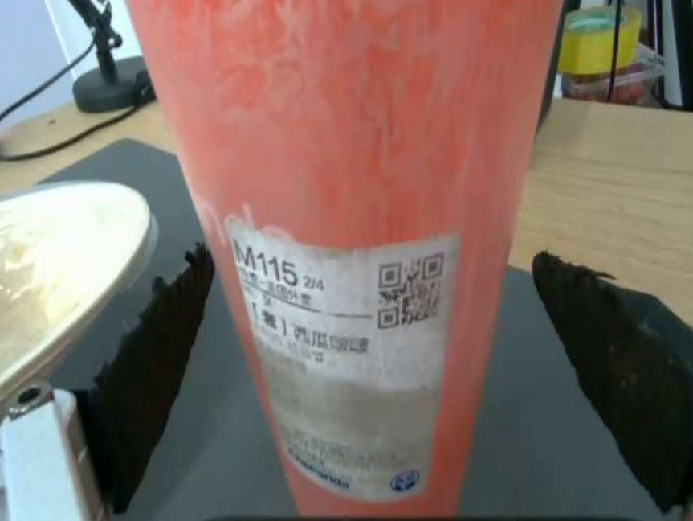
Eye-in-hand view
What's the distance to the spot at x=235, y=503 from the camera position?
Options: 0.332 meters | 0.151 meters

0.151 meters

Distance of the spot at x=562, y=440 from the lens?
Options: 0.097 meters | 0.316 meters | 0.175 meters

0.175 meters

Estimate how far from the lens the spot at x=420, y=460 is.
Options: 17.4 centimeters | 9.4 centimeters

9.4 centimeters

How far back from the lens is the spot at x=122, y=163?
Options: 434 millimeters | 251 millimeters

434 millimeters

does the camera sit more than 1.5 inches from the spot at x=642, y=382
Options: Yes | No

Yes

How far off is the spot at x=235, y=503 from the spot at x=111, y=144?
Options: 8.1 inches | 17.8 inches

17.8 inches

